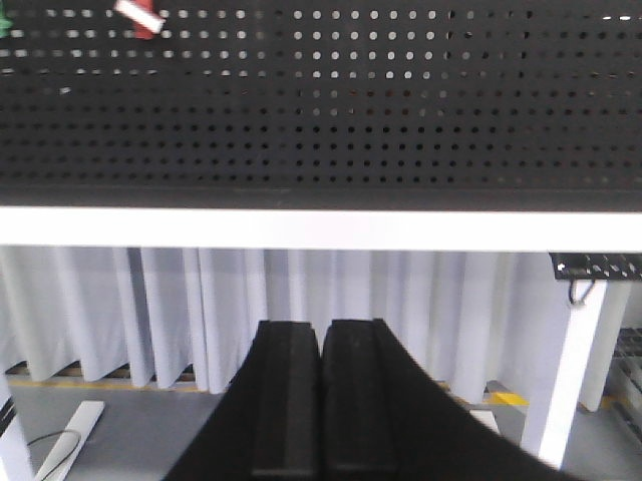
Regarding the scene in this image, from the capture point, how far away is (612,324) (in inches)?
50.15

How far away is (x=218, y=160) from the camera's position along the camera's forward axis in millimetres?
474

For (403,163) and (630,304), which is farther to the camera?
(630,304)

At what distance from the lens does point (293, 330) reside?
115 mm

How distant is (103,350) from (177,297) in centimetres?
31.6

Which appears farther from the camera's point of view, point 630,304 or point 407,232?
point 630,304

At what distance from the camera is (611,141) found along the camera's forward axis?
45.6 cm

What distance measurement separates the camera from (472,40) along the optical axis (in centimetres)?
42.3

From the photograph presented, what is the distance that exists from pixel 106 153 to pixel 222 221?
0.12m

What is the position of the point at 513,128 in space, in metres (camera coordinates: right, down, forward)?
(0.176, -0.087, 0.454)

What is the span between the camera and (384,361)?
0.326 ft

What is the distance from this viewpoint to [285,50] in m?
0.43

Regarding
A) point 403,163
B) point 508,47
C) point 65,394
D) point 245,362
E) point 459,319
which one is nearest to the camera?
point 245,362

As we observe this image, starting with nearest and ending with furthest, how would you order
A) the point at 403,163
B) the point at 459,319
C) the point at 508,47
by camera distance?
the point at 508,47
the point at 403,163
the point at 459,319

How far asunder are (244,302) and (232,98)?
0.98 meters

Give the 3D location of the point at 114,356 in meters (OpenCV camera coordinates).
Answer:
(-0.609, 0.393, 1.485)

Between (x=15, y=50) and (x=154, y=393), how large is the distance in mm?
1241

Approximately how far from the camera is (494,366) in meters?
1.43

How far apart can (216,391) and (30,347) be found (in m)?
0.55

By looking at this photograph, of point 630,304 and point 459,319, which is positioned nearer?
point 459,319

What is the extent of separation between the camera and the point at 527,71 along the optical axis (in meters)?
0.43

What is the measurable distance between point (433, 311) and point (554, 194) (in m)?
0.91

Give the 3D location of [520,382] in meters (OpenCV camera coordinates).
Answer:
(0.578, 0.458, 1.444)
